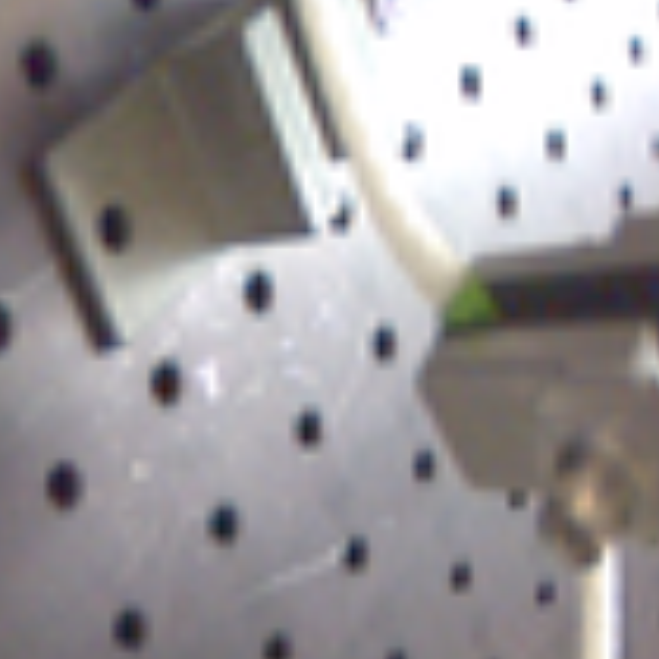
Tell me how far into the scene the clip at (183, 145) sits, measured from the camera. Reply in plain English. Around 7.1 inches.
Using depth, how far is the clip at (183, 145) from the point at (249, 371)? Reply in plain English. Close to 1.5 inches.
What's the depth of the point at (287, 343) in this frame? Reply in plain English. Around 7.9 inches.
How far off is the point at (127, 287) from whoever took this picture? Reply in plain English. The point at (127, 287) sits about 6.8 inches away.
Under 5.2 inches from the camera, the point at (23, 381)? Return a boolean. false
Out of the point at (258, 136) and the point at (249, 334), which one is the farther away? Reply in plain English. It would be the point at (249, 334).
So how far away from us is the point at (23, 305) in this picture? Reply in plain English. Its depth is about 6.5 inches.
What's the depth to the point at (249, 371)? Reply in plain English. It's about 7.7 inches away.
